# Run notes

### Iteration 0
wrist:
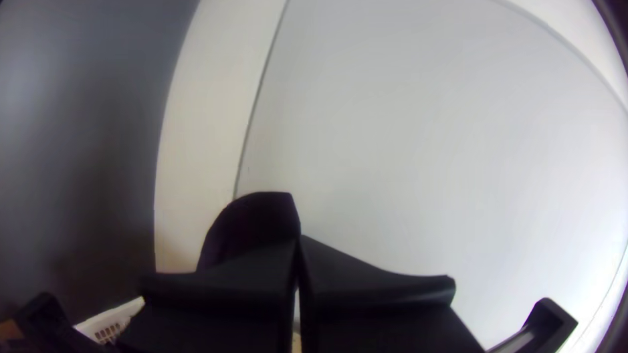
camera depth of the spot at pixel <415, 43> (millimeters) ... 515
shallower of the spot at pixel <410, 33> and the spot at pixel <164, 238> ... spot at pixel <410, 33>
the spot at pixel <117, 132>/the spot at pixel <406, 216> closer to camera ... spot at pixel <406, 216>
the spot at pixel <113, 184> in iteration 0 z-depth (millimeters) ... 808

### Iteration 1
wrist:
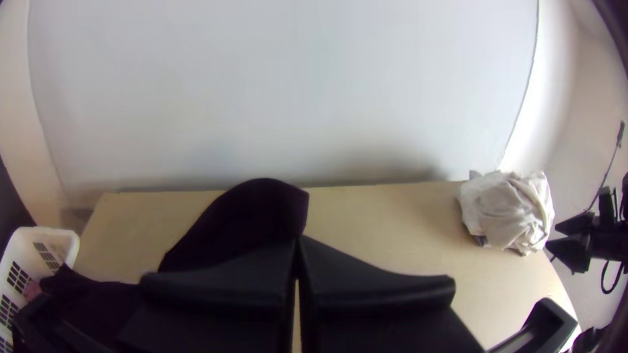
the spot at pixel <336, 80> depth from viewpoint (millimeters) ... 513
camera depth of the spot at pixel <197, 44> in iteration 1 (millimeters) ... 384

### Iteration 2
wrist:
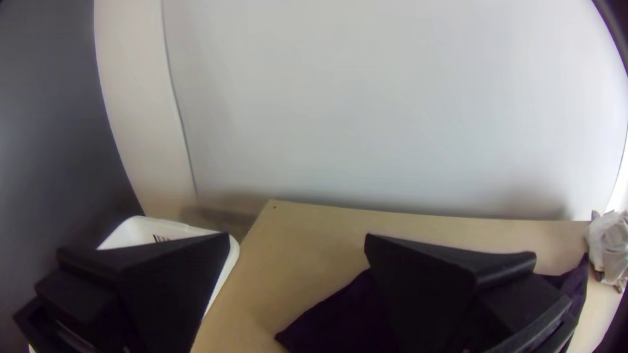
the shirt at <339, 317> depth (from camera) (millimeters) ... 280
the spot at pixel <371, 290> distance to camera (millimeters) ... 313
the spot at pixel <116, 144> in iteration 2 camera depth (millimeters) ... 857
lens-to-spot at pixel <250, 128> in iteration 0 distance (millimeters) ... 741

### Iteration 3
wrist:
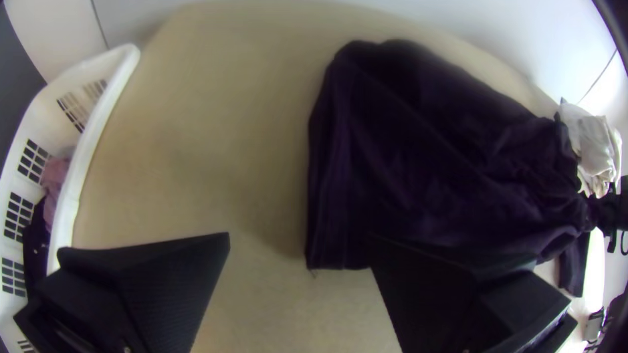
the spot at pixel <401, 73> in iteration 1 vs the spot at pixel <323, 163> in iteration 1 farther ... spot at pixel <323, 163> in iteration 1
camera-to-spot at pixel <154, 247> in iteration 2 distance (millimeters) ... 58
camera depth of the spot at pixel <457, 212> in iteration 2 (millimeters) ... 566
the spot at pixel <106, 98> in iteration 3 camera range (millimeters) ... 167
